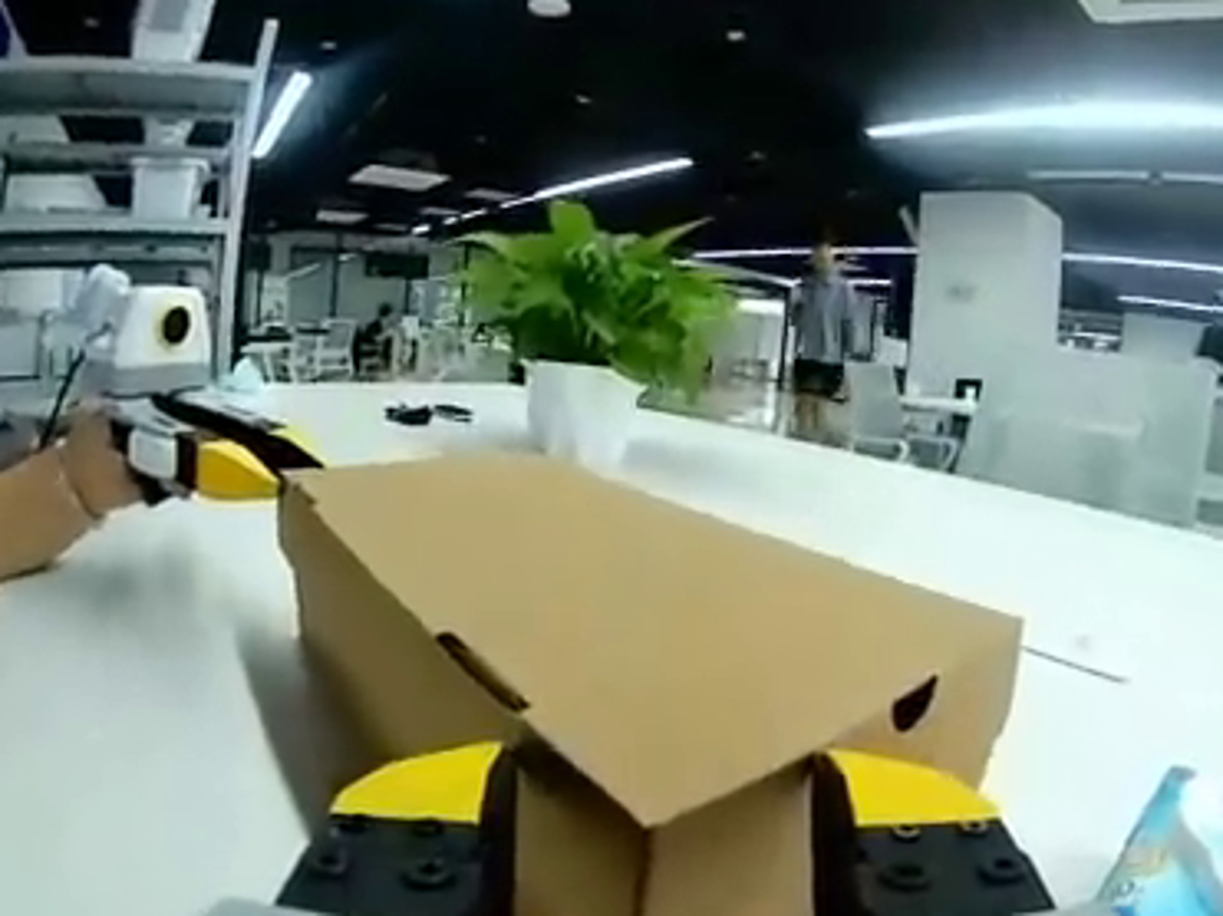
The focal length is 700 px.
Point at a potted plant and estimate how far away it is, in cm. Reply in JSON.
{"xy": [604, 314], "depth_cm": 83.5}
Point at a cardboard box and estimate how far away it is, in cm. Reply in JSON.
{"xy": [664, 654], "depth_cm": 15.9}
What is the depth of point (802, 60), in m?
3.31
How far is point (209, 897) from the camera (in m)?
0.15
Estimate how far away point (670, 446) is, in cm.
109.5
